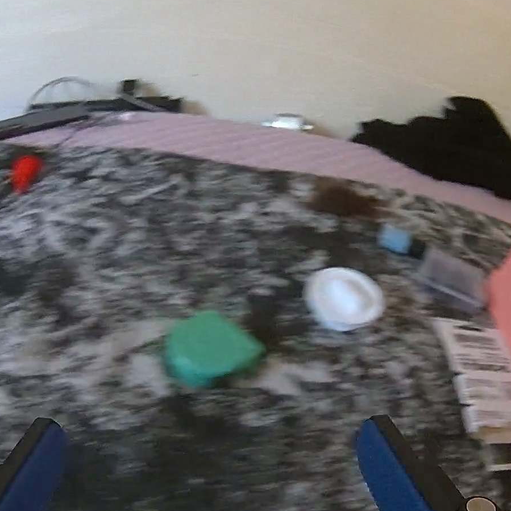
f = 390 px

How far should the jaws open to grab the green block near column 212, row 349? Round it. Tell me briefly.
0.07 meters

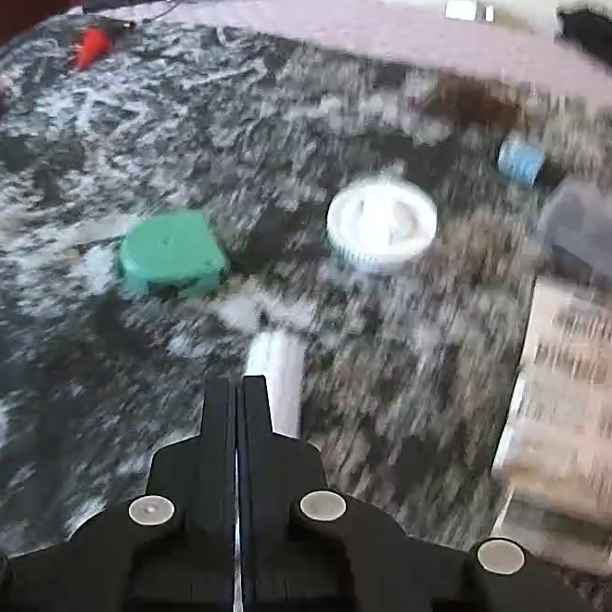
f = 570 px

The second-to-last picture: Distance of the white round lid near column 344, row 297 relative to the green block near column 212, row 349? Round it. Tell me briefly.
I get 0.12 meters.

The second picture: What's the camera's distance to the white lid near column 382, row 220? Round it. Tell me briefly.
It's roughly 0.32 meters from the lens.

